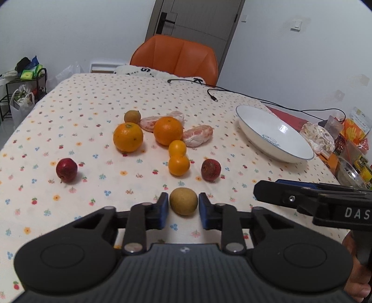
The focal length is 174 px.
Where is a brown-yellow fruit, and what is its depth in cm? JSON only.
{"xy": [184, 204], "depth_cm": 14.8}
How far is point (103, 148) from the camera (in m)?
0.202
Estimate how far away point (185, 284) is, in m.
0.042
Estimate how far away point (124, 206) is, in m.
0.151
